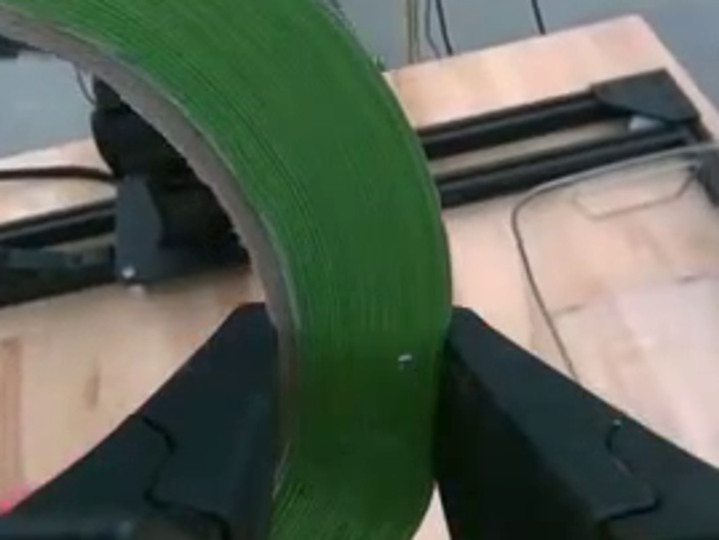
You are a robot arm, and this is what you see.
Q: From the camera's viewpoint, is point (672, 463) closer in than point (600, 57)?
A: Yes
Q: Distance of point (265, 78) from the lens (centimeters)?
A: 8.8 centimetres
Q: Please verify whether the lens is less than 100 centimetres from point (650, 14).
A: No
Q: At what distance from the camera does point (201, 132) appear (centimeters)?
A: 9.0 centimetres
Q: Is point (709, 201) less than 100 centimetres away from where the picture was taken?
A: Yes
